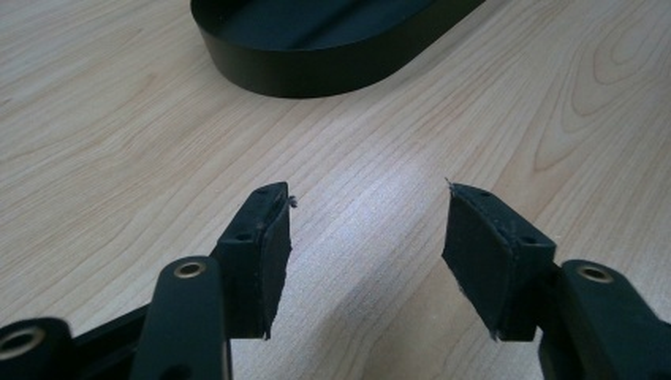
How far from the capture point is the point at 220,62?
205mm

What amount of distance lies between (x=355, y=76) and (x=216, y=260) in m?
0.148

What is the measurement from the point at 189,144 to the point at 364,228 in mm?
108

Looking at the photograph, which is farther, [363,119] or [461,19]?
[461,19]

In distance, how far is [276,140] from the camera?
18.2 centimetres

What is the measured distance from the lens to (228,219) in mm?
157

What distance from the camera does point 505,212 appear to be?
0.081 meters

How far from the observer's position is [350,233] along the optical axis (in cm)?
14.8

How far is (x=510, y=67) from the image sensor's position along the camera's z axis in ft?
0.649

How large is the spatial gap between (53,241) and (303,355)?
0.431ft

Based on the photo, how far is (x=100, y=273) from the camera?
14.8 cm

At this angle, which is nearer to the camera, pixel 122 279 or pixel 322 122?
pixel 122 279

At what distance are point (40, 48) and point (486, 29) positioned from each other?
0.323m

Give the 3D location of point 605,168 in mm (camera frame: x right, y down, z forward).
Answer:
(122, -10, 154)

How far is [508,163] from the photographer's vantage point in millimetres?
160

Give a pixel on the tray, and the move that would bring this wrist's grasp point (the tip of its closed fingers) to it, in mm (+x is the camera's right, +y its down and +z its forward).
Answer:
(317, 72), offset (-19, -71, 71)

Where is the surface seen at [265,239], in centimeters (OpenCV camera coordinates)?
(-1.6, 1.1, 7.6)
